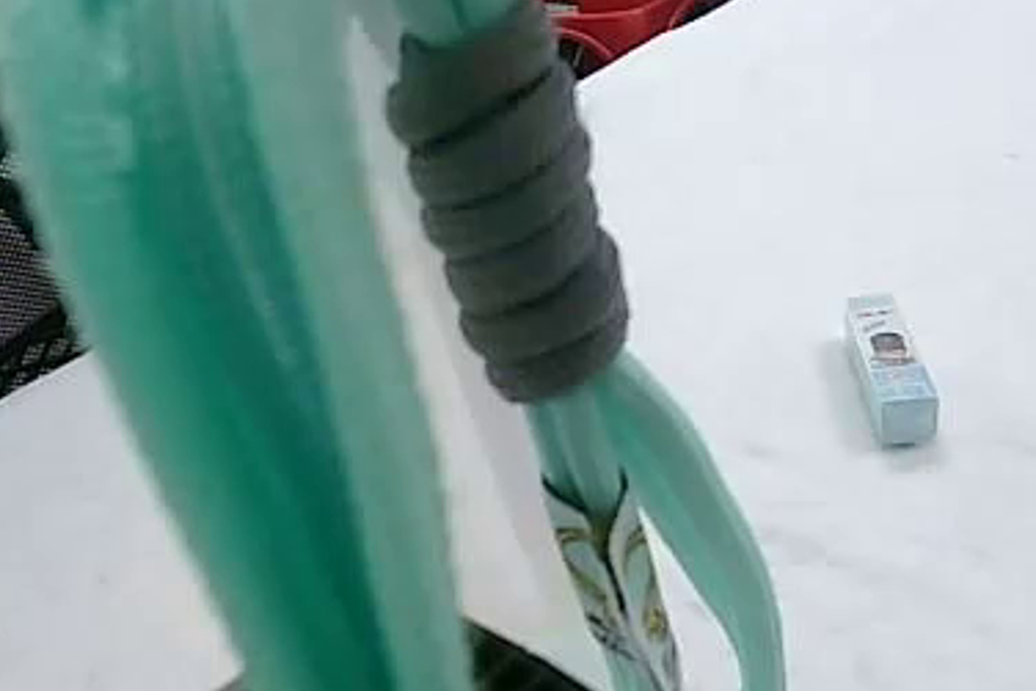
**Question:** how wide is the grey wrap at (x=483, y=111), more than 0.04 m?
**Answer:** no

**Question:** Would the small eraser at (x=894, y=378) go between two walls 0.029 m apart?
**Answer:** yes

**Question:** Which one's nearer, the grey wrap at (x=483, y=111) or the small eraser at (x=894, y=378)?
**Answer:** the grey wrap

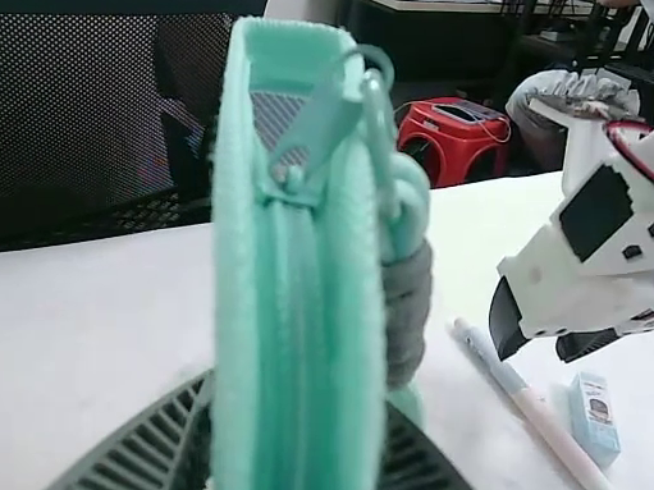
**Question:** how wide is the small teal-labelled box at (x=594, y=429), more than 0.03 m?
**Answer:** no

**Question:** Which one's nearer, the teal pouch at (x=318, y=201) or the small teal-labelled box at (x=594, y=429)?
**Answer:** the teal pouch

